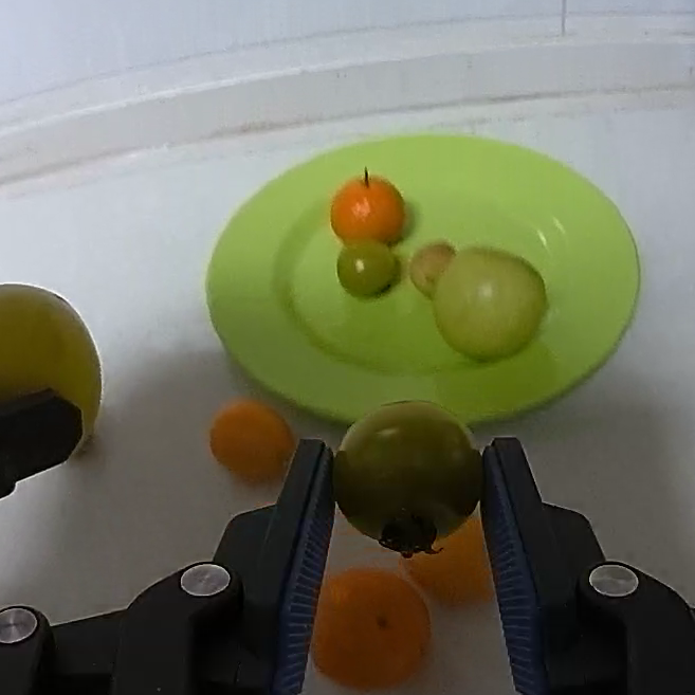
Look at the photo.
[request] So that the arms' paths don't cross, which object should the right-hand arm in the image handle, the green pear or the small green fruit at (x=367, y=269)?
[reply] The green pear
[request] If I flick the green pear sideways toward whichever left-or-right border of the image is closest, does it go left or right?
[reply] Right
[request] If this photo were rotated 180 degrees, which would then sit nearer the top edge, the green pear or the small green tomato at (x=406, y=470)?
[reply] The small green tomato
